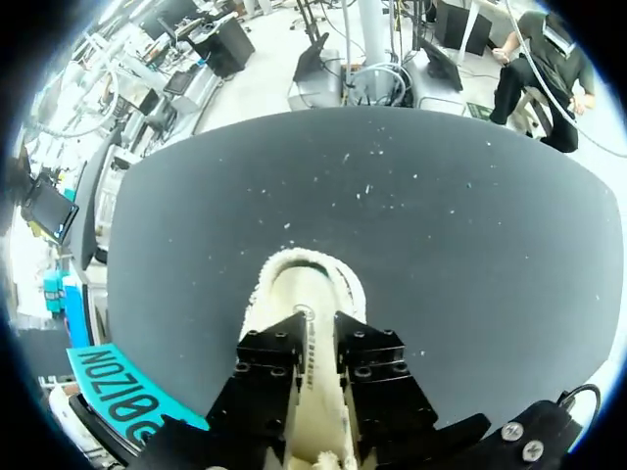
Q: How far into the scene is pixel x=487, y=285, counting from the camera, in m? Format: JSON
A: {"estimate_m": 0.133}
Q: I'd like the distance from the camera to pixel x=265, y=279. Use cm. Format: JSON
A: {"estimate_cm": 13.7}
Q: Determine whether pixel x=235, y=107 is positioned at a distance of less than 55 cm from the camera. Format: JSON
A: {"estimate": false}
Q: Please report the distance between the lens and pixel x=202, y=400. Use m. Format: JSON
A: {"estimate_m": 0.179}
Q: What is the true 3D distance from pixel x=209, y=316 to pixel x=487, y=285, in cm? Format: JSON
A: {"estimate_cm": 27.0}
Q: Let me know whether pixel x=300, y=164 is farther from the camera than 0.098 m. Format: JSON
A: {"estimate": true}
